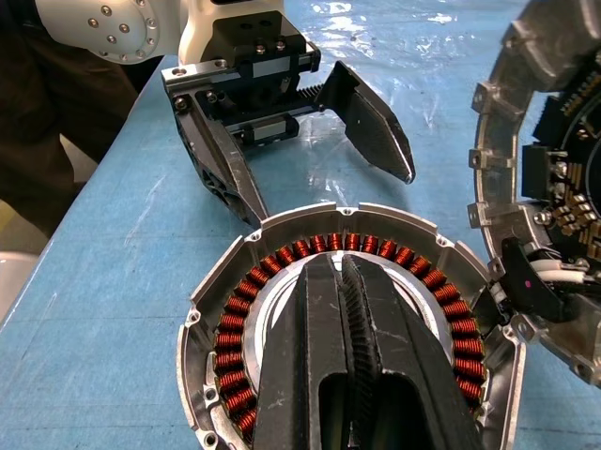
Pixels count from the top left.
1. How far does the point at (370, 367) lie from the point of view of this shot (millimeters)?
Around 62 millimeters
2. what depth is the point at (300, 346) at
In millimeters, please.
Around 66 millimeters
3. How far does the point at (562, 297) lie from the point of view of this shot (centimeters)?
Around 8.8 centimeters
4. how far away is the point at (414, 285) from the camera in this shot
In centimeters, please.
Around 11.8 centimeters
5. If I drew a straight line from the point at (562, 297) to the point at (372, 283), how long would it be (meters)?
Around 0.048 meters
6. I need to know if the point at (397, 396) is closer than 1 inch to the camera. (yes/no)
No
